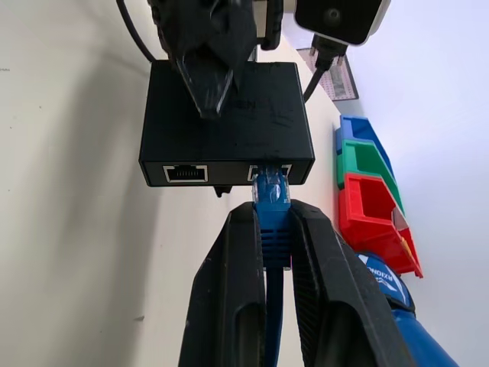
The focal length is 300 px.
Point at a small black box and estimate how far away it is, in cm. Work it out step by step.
Pixel: (262, 128)
Endpoints: (144, 123), (307, 123)
Size in pixels = 307 - 144 = 163 px
Real size: about 6.3 cm
Distance from the camera = focal length * real size / size in pixels = 300 * 6.3 / 163 = 11.6 cm
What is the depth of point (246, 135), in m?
0.115
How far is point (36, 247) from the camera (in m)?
0.142
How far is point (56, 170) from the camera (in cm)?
16.4
